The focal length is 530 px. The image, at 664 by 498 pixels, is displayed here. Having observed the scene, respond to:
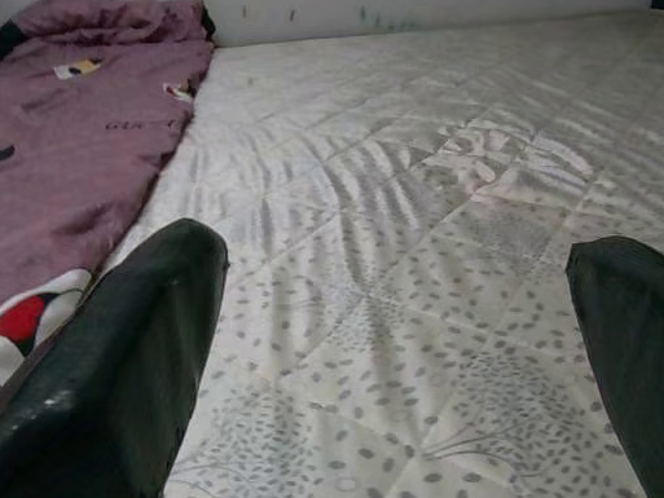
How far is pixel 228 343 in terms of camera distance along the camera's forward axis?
0.362 metres

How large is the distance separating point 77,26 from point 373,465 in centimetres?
127.3

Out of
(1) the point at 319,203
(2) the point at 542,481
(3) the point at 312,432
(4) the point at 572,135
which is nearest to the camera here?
(2) the point at 542,481

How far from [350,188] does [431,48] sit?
755 mm

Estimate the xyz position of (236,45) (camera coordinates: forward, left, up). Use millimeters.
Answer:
(1354, 246, 523)

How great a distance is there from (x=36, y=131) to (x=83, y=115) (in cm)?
6.9

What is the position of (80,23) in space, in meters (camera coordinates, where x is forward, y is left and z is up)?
(1.205, 0.569, 0.512)

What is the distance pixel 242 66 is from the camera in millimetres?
1131

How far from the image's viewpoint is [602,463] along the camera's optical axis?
259mm

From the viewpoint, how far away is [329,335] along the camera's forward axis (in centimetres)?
36.3

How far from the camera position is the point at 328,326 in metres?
0.371

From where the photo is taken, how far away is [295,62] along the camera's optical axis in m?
1.124

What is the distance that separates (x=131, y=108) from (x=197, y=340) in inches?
31.66

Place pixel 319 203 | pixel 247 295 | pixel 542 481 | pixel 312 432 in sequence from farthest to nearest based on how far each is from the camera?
pixel 319 203 → pixel 247 295 → pixel 312 432 → pixel 542 481

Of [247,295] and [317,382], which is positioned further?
[247,295]

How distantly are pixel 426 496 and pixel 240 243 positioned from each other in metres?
0.284

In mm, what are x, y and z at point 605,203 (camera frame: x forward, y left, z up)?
(487, -259, 43)

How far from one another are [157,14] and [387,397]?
117.0 centimetres

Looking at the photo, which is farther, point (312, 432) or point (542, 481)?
point (312, 432)

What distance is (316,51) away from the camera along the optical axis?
4.016ft

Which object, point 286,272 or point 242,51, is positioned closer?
point 286,272

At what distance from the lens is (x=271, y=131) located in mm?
741

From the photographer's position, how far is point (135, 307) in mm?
68
